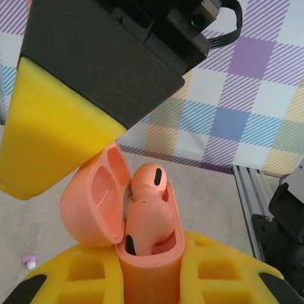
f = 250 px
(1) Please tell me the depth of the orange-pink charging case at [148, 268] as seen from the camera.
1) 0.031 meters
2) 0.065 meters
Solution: 2)
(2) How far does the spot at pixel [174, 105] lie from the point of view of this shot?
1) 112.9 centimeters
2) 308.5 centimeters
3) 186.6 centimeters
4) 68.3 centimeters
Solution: 4)
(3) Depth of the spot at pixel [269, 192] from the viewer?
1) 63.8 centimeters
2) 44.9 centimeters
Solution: 1)
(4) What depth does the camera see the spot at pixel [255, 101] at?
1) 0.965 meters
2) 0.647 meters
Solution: 2)
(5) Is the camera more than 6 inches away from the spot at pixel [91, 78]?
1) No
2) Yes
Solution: 1)
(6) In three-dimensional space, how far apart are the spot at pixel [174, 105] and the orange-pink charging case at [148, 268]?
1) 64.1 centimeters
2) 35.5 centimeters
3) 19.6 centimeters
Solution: 1)
